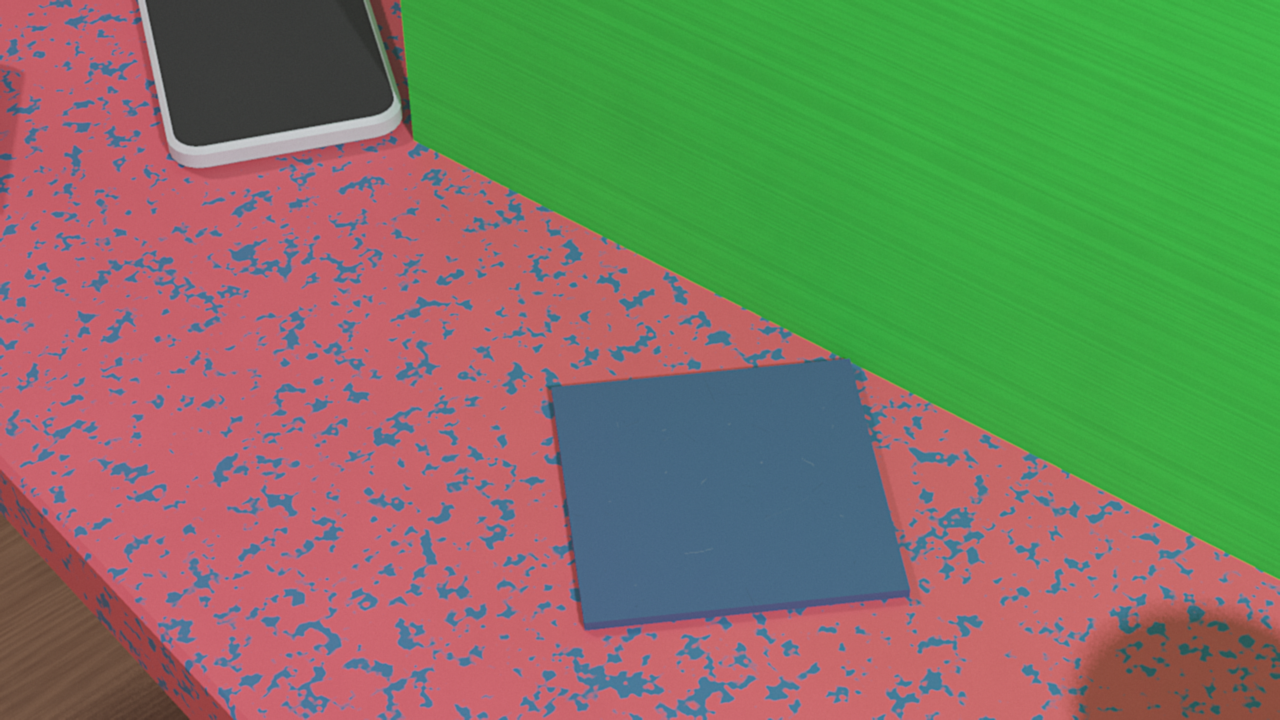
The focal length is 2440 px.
- i need the depth for the tile at (724, 495)
- 25.2 in
- Which is the more distant of the surface at (160, 250) and the surface at (991, 196)?
- The surface at (160, 250)
- Tell me: the surface at (144, 609) or the surface at (1277, 41), which is nearer the camera?
- The surface at (1277, 41)
- How distant is the surface at (991, 196) from the surface at (144, 609)?
- 9.3 in
- Report the depth value at the surface at (749, 377).
- 26.4 in
- Estimate the camera's range to the surface at (350, 288).
- 27.6 in
- Distance of the surface at (683, 512) from the lens?
- 25.0 in
